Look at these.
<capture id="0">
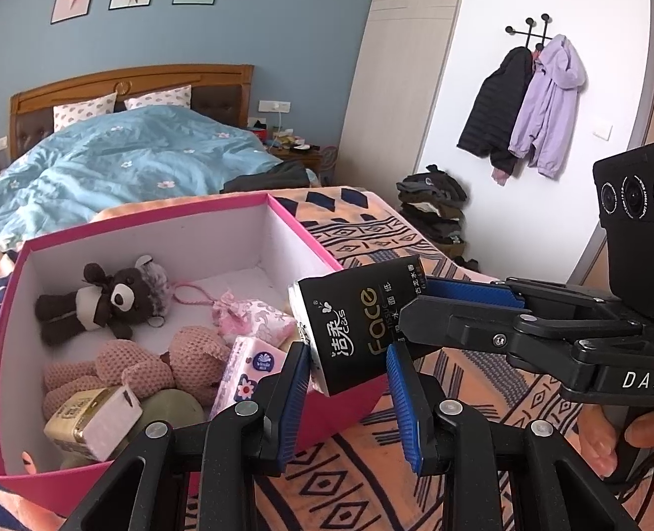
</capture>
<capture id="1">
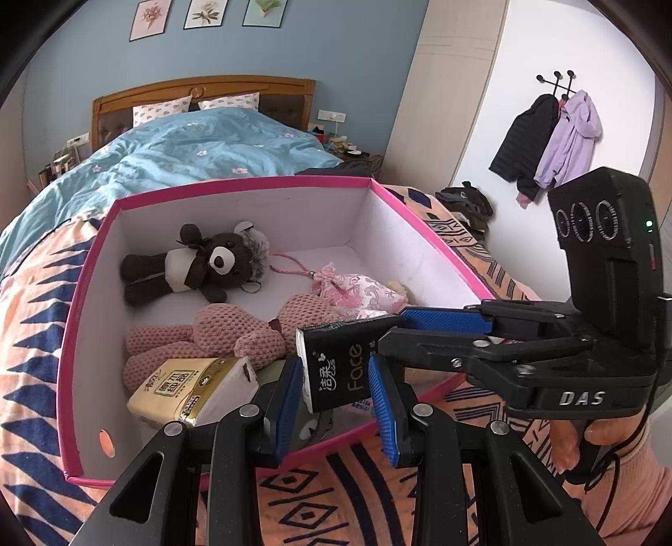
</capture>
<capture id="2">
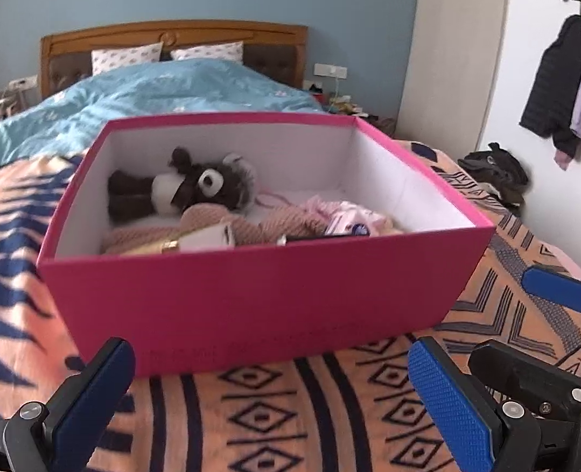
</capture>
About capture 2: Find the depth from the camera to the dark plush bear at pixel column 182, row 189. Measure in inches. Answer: Looks like 12.8 inches.
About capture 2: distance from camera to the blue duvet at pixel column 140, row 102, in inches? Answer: 46.2 inches, roughly.
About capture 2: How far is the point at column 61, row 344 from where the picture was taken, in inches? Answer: It's roughly 7.6 inches from the lens.
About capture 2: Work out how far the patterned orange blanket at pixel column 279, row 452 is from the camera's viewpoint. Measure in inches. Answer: The patterned orange blanket at pixel column 279, row 452 sits about 6.5 inches away.
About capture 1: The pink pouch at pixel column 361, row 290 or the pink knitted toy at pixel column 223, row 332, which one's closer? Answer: That would be the pink knitted toy.
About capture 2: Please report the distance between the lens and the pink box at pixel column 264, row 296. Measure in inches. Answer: Maybe 6.8 inches.
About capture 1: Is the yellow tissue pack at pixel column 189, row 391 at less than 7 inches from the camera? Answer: Yes
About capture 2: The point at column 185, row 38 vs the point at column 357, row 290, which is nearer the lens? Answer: The point at column 357, row 290 is nearer.
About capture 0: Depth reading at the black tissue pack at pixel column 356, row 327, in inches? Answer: Its depth is about 4.7 inches.
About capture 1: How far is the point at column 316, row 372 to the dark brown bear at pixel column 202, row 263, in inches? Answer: Around 6.7 inches.
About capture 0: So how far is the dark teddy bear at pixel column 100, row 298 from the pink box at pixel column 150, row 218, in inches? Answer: About 3.8 inches.
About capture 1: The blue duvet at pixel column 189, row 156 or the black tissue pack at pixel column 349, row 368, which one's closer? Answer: The black tissue pack is nearer the lens.
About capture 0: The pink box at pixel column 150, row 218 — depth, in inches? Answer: Roughly 10.8 inches from the viewpoint.
